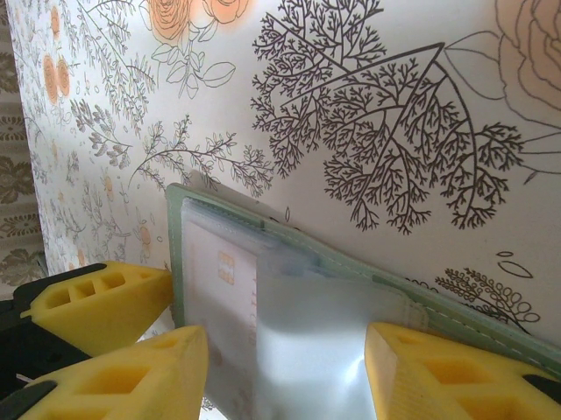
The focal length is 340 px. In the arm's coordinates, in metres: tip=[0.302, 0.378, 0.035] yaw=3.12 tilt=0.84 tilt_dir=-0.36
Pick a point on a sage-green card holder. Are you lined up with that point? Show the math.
Sage-green card holder: at (454, 319)
Going straight down, the gripper lands at: (316, 323)
Gap right in the image ≈ 0.036 m
Gap up in the image ≈ 0.012 m
Image right, in the arm's axes = (cos(yaw), sin(yaw)) = (cos(3.12), sin(3.12)) = (-1.000, 0.022)
Image up, in the arm's axes = (-sin(yaw), cos(yaw)) = (-0.022, -1.000)
Move = gap right * image right + gap up * image up = 0.036 * (-1.000, 0.022) + 0.012 * (-0.022, -1.000) = (-0.036, -0.011) m
Target = tip + move = (0.302, 0.378) + (-0.036, -0.011) = (0.266, 0.367) m
Distance to move = sqrt((-0.036)^2 + (-0.011)^2) = 0.038 m
Lined up (within 0.02 m)? 0.038 >= 0.02, so no
